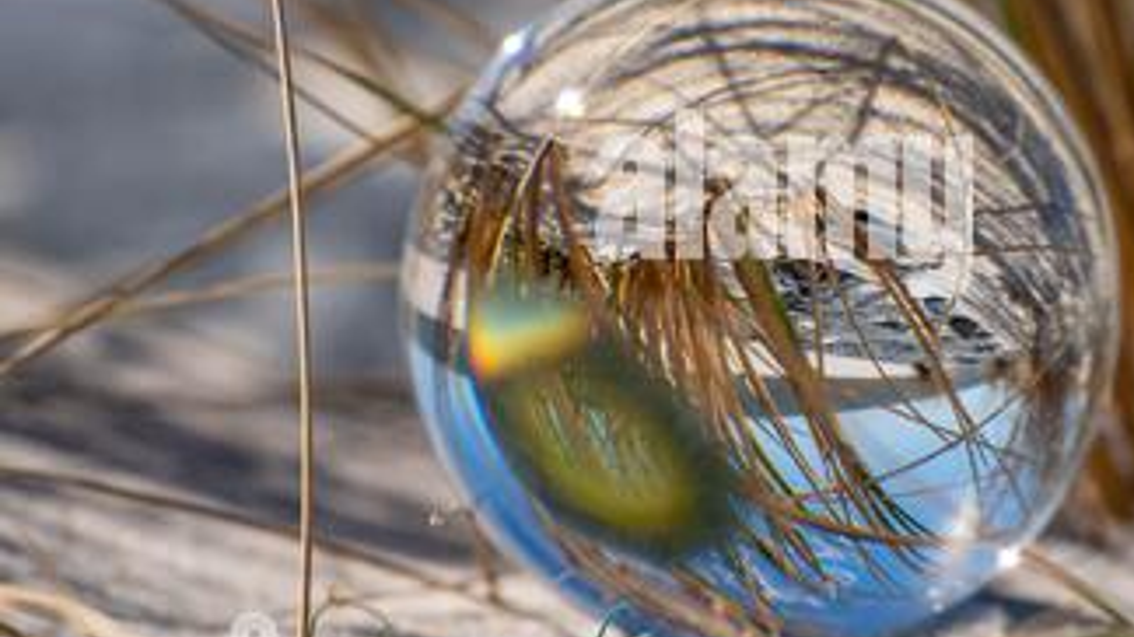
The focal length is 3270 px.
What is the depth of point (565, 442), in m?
0.37
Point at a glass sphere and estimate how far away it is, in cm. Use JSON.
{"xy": [761, 299], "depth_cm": 36.0}
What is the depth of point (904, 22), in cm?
38.1
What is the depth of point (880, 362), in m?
0.36
